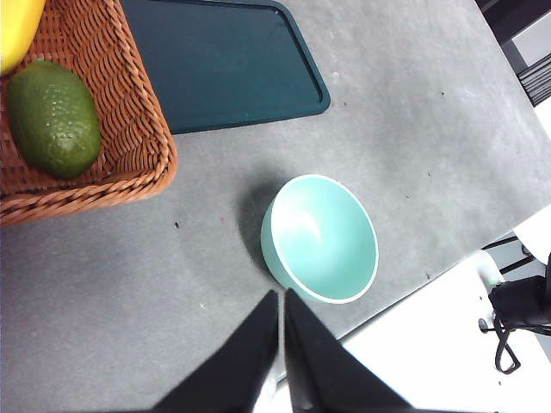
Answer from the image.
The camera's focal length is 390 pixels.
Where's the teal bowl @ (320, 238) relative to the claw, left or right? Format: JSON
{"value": "right"}
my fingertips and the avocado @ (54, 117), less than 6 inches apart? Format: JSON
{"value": false}
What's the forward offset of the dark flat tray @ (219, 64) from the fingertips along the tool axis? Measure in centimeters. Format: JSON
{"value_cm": 35.1}
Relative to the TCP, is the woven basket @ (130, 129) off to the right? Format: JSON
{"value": false}
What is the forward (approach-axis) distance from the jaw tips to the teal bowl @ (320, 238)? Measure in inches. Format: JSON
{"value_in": 10.9}
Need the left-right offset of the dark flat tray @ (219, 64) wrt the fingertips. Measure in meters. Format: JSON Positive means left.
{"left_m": 0.069}
